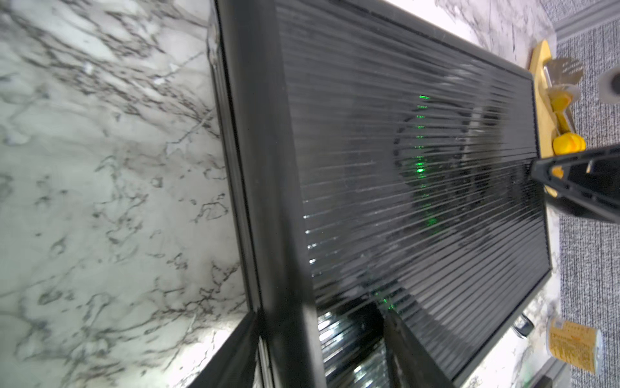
Question: What is the Euclidean distance between the point at (214, 228) and the lid seen at (402, 168)? Measure in centimeters.
Answer: Roughly 9.9 centimetres

Question: What is the distance between the point at (132, 215) and the point at (168, 89), measured point to point? Measure in centimeters.
Answer: Roughly 5.7 centimetres

Question: What is the depth value of the point at (303, 272)? Measure in centimeters.
Answer: Roughly 7.0 centimetres

